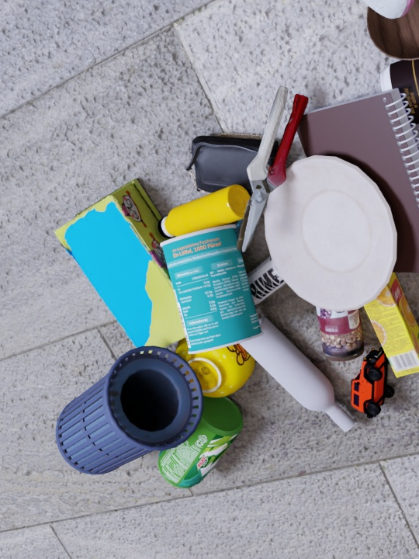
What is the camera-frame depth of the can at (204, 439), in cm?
107.9
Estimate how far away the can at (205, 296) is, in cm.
91.1
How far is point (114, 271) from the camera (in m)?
0.948
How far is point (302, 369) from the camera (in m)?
0.968
